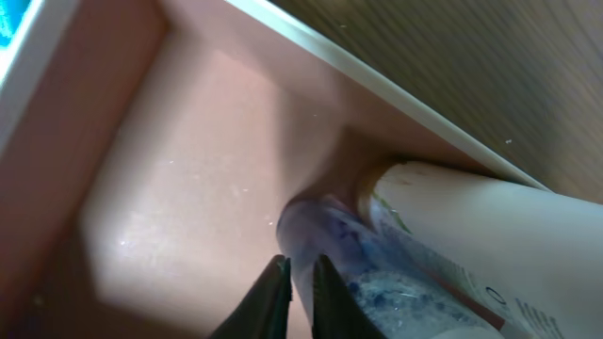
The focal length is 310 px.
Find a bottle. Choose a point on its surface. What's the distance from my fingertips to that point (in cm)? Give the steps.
Where the fingertips would meet: at (298, 280), depth ≈ 9.5 cm
Bottle: at (501, 235), depth ≈ 8.6 cm
Ahead = object depth - fingertip depth = 8.6 - 9.5 = -0.9 cm
Right of the fingertips ≈ 5.8 cm
Down from the fingertips ≈ -1.6 cm
Total distance = √(ahead² + right² + down²) = √((-0.9)² + 5.8² + (-1.6)²) = 6.1 cm
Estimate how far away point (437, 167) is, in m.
0.14
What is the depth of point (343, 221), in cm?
16.0
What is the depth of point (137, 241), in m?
0.17
